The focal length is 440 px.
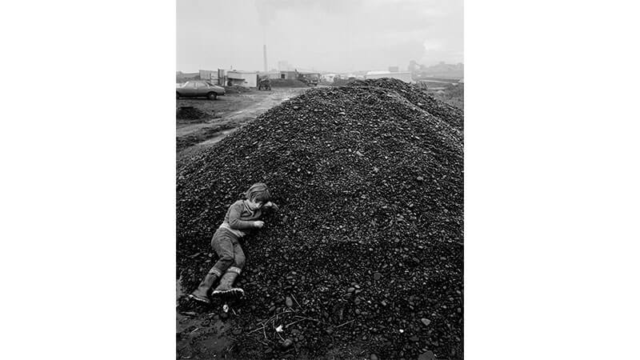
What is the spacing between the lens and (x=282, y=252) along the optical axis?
7.84ft

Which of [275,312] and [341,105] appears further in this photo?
[341,105]

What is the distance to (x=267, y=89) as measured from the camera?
2.88m

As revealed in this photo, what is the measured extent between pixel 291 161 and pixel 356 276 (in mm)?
819

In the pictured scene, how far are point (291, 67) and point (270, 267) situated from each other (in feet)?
4.08

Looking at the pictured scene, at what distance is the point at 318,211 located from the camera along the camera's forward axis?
98.3 inches

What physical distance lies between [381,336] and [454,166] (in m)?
1.16

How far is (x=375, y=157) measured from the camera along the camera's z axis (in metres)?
2.70

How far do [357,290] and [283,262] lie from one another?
423 mm

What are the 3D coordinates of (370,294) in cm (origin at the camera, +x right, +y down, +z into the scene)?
(26, 59, 226)

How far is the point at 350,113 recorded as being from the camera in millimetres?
2953

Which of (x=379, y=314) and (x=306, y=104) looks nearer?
(x=379, y=314)

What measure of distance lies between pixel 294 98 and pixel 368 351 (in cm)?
169

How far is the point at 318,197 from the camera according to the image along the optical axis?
2.54m

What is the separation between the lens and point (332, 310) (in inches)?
87.6

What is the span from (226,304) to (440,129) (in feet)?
5.79

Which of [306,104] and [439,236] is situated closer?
[439,236]

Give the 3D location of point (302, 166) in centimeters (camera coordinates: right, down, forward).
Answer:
(-11, -8, 266)

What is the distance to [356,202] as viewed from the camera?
8.22ft

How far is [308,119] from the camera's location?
290 centimetres

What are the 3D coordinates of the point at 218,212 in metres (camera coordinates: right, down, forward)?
(-0.61, 0.19, 2.62)
